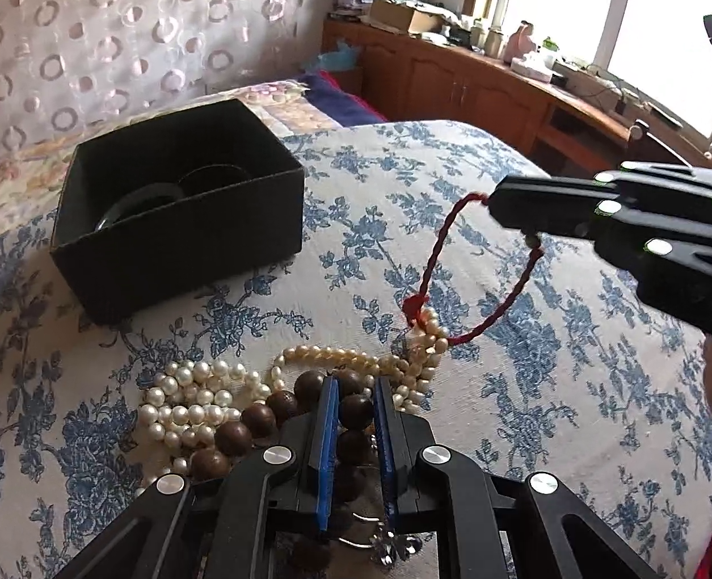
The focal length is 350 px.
The surface at 592,221 appears at a camera distance of 9.7 cm.
The surface at 103,300 appears at a camera distance of 14.0 cm.
The surface at 297,64 appears at a camera distance of 181.8 cm.
The surface at 205,182 appears at a camera distance of 22.4 cm.
The surface at 390,301 appears at a camera distance of 18.8 cm.
The surface at 488,222 appears at a camera distance of 25.1 cm.
As far as I can tell, the surface at 539,318 is 19.4 cm from the camera.
